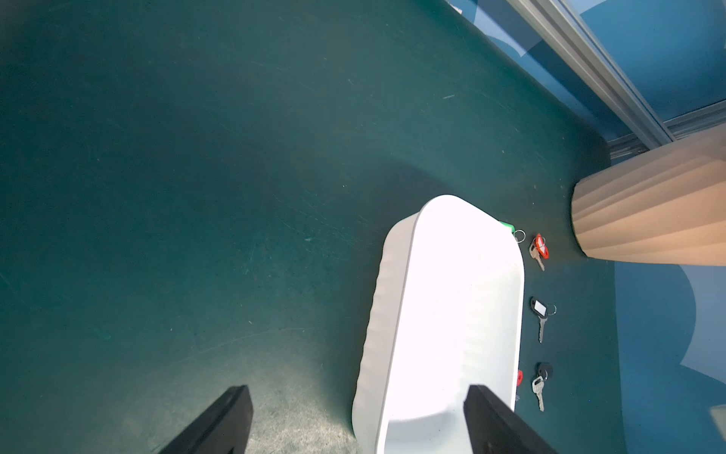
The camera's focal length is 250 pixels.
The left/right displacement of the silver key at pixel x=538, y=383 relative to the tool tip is 27.1 centimeters to the right.
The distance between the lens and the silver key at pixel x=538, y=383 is 38.3 centimeters.
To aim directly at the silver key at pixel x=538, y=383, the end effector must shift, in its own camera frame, down.
